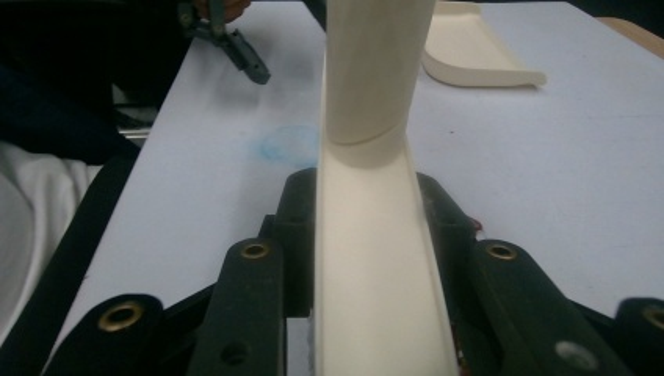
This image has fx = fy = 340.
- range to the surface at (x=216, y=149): 232 mm
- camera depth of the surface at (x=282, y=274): 65 mm
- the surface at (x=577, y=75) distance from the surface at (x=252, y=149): 314 mm
